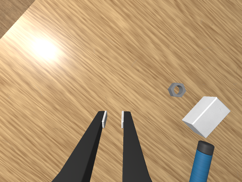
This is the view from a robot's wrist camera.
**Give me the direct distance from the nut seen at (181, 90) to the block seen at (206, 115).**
4.5 cm.

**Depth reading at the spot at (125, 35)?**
17.9 cm.

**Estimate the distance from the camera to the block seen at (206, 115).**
15.6 cm.

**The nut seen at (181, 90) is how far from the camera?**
17.6 cm.

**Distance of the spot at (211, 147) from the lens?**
16.3 cm.

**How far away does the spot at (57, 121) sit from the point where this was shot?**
17.4 cm.

